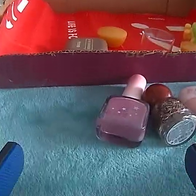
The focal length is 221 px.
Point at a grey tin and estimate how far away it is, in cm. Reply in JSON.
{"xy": [87, 44], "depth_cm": 24.0}
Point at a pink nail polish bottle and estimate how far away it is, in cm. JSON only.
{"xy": [123, 119], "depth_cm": 15.0}
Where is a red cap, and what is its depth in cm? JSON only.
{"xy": [157, 94], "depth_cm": 17.2}
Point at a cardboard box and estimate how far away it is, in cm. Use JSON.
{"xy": [134, 71], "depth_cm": 20.5}
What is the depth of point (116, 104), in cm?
16.2
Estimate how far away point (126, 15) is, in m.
0.42
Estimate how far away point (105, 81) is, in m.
0.21
